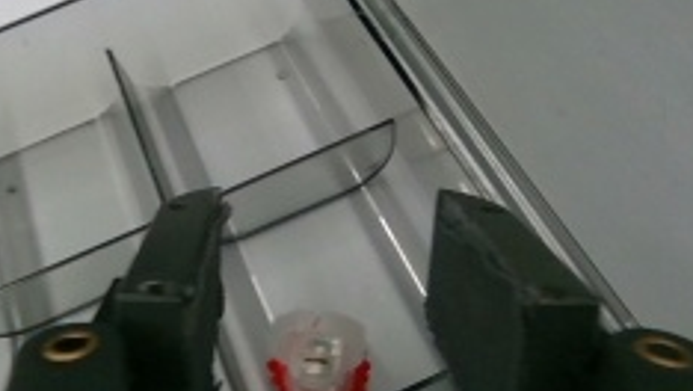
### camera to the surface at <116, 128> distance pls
Maybe 19.2 centimeters.

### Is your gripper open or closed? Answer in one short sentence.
My gripper is open.

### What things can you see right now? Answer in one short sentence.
I can see a clear plastic tray with dividers, a small clear and red object, a plain grey surface and my dark gripper fingers.

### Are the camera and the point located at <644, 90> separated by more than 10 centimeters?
yes

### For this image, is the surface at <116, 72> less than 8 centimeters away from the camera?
no

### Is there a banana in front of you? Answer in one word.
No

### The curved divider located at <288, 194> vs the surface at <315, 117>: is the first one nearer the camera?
yes

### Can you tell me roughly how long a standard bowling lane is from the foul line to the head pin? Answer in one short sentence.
A standard bowling lane is about 18 metres, or 60 feet, from the foul line to the head pin.

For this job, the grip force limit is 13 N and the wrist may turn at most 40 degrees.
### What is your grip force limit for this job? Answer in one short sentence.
My grip force limit is 13 N.

